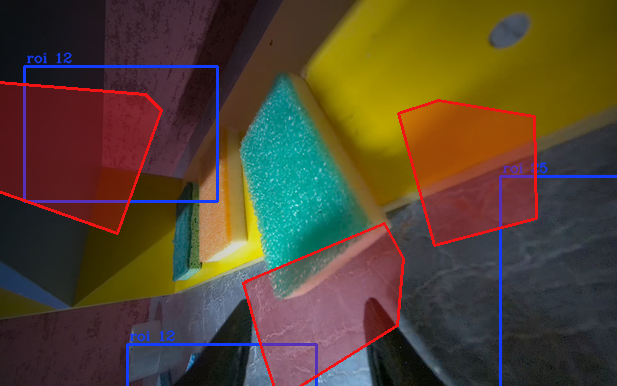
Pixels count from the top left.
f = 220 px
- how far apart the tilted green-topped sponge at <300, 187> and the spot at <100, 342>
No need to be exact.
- 0.78 metres or so.
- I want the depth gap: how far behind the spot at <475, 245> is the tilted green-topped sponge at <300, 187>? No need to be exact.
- Looks like 0.03 metres.
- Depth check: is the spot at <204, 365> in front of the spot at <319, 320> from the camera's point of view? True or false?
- True
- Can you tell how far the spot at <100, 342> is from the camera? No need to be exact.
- Close to 0.56 metres.
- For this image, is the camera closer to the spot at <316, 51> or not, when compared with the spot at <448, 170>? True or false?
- False
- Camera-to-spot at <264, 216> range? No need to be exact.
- The spot at <264, 216> sits about 0.13 metres away.
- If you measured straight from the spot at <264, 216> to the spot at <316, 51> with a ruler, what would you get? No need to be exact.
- My estimate is 0.11 metres.
